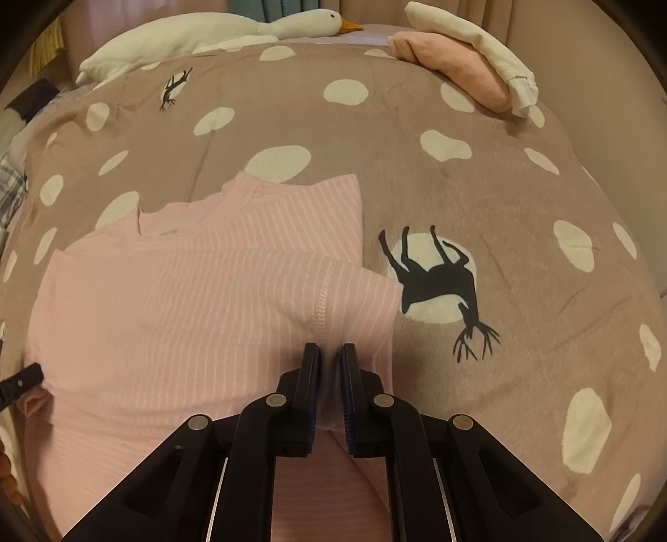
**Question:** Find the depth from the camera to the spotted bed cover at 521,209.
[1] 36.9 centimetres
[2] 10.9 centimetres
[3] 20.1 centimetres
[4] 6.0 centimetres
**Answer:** 3

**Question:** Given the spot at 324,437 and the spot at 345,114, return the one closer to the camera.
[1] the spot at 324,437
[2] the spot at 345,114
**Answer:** 1

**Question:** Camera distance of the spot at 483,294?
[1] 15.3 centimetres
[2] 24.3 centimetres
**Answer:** 1

